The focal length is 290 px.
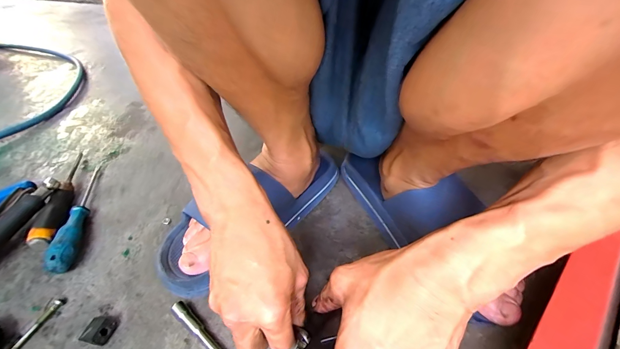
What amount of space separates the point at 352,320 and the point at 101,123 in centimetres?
62.1

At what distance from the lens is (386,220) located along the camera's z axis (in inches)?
14.81

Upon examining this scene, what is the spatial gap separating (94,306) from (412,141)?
374 mm

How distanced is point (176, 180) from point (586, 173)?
477mm

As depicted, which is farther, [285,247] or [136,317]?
[136,317]

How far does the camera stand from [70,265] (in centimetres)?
34.5

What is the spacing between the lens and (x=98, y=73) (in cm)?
76.6

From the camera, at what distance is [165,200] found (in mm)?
435

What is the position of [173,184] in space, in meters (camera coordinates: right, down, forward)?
(-0.213, 0.015, 0.458)

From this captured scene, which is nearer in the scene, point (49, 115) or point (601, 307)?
point (601, 307)

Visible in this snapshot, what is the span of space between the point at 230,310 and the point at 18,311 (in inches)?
10.74

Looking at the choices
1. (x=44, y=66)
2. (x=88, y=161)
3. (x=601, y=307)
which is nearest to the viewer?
(x=601, y=307)

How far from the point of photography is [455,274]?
197mm

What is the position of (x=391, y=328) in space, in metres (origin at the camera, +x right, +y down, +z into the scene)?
(0.056, 0.105, 0.201)

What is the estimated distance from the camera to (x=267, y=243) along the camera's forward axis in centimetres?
23.8

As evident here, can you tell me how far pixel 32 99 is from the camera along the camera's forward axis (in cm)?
65.6

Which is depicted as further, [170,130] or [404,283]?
[170,130]

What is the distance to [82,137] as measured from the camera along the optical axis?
544 millimetres

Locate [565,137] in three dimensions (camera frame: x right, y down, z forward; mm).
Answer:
(127, -18, 146)

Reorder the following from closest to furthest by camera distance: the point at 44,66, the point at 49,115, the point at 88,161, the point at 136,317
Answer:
the point at 136,317 < the point at 88,161 < the point at 49,115 < the point at 44,66

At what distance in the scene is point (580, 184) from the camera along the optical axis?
200 mm

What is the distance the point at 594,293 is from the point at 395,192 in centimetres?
18.7
